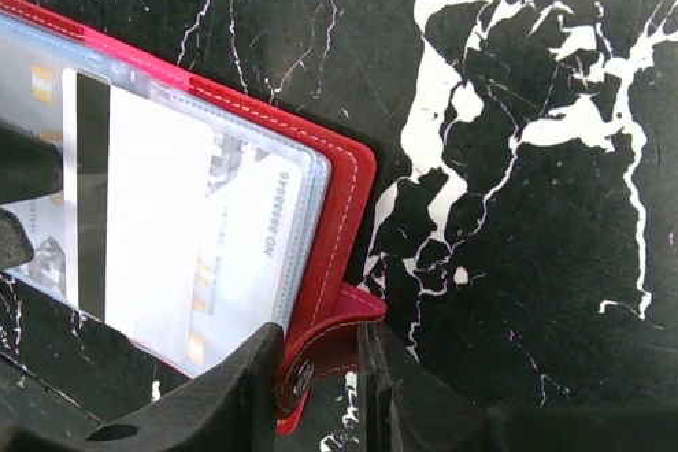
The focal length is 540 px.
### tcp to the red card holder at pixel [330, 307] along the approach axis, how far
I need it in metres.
About 0.007 metres.

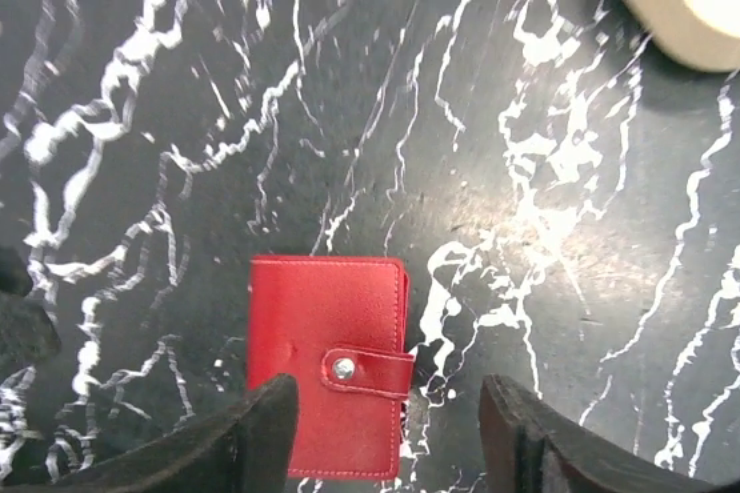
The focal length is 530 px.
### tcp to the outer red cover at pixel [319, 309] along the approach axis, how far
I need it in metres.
About 0.078 metres.

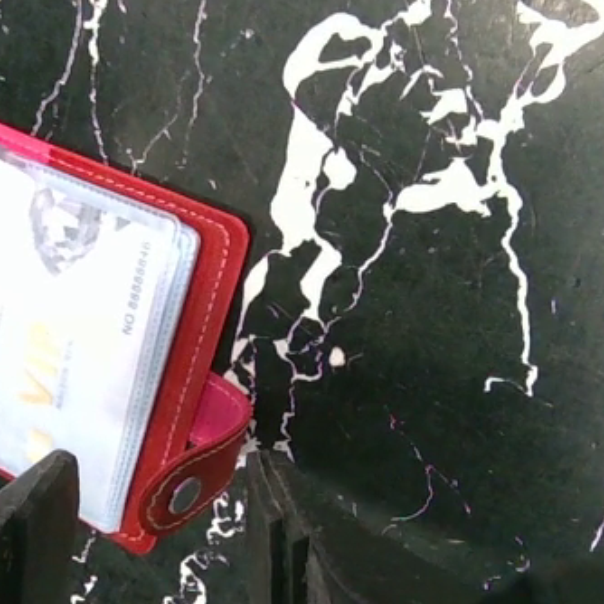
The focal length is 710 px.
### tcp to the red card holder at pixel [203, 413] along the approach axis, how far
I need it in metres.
About 0.030 metres.

